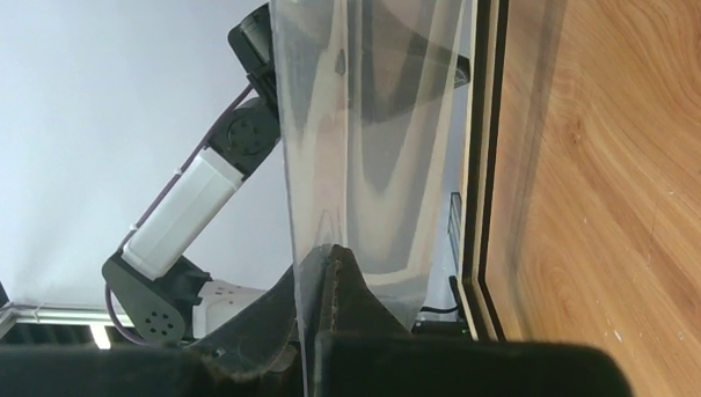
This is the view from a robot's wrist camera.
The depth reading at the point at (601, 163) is 0.271 m.
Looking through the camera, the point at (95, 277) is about 1.008 m away.
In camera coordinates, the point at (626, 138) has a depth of 0.243 m.
